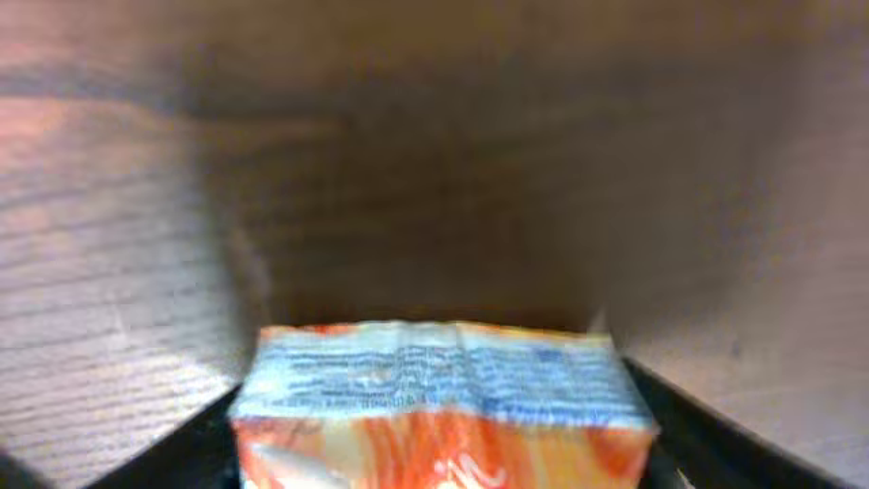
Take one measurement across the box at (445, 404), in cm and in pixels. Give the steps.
Physical size: about 6.8 cm
Endpoints: (232, 404), (646, 404)
Size in pixels = 646 - 232 = 414 px
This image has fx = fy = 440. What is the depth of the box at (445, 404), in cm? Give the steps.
Distance from the camera = focal length * physical size / size in pixels = 440 * 6.8 / 414 = 7.2 cm
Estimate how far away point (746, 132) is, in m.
0.09
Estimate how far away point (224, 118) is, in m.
0.08
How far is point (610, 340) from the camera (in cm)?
9.8
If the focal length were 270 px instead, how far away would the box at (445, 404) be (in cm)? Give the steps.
Distance from the camera = focal length * physical size / size in pixels = 270 * 6.8 / 414 = 4.4 cm
